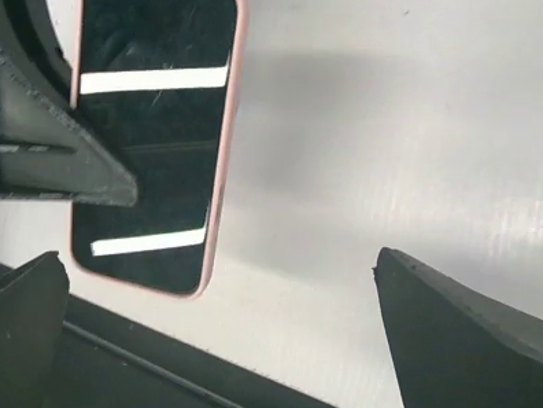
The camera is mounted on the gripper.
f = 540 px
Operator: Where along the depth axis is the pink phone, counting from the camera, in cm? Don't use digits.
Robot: Twenty-four centimetres
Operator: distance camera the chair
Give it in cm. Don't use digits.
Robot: Not in frame
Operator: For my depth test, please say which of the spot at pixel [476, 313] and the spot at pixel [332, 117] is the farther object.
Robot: The spot at pixel [332, 117]
